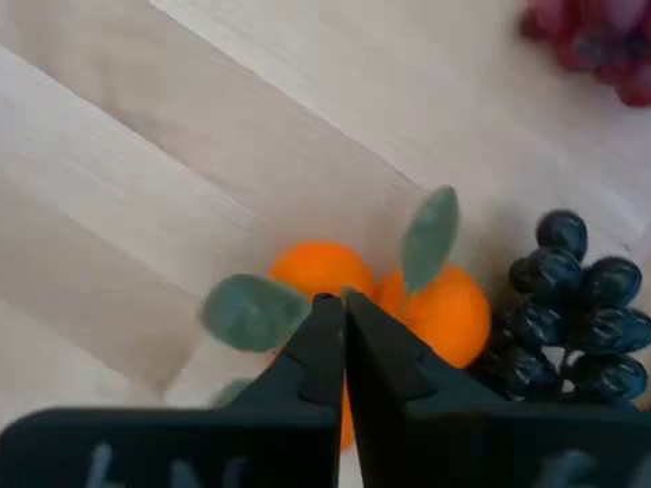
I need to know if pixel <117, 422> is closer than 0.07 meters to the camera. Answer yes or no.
yes
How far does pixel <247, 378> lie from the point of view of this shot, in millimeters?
190 millimeters
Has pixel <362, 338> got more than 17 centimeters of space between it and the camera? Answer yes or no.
no
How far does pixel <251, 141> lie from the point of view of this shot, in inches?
7.2 inches
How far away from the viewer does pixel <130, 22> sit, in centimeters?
17.3 centimeters
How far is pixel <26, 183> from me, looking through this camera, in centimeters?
17.5 centimeters
